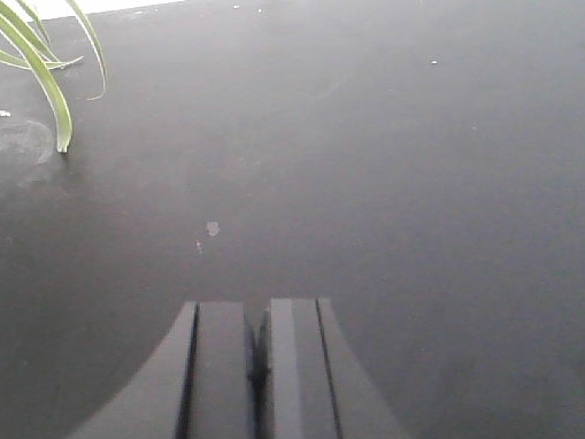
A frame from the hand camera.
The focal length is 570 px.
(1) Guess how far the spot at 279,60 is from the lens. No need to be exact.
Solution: 22 inches
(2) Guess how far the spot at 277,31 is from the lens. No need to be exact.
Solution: 24 inches
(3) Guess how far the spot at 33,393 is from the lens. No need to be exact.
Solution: 11 inches
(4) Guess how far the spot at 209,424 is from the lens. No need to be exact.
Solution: 3 inches
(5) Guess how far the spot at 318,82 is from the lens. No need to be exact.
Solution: 20 inches
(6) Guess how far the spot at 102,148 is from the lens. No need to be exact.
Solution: 18 inches
